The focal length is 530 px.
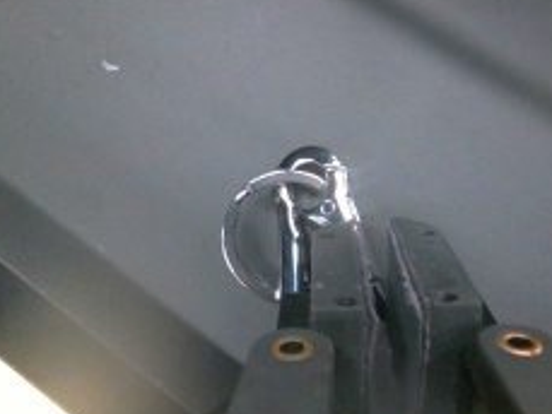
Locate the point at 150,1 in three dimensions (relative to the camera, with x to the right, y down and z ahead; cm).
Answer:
(-3.2, -5.3, 14.0)

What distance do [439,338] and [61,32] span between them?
0.402ft

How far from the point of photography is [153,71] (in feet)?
0.455

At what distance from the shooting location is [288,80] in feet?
0.437

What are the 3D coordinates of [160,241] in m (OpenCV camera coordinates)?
(-0.029, 0.009, 0.135)

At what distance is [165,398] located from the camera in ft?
0.428

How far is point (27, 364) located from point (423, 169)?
0.098 m

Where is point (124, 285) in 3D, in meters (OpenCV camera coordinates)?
(-0.038, 0.020, 0.135)

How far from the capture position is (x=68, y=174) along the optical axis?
140mm

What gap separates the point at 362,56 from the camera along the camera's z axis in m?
0.131

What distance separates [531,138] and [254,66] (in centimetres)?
7.1

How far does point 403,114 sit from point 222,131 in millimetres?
45

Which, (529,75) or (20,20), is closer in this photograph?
(529,75)

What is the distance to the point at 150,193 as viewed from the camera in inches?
5.36

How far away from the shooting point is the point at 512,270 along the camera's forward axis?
0.122 meters

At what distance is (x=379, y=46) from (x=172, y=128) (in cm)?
5.6

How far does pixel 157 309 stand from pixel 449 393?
0.079 m

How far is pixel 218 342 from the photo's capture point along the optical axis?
0.428ft

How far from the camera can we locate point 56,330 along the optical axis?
0.133 metres
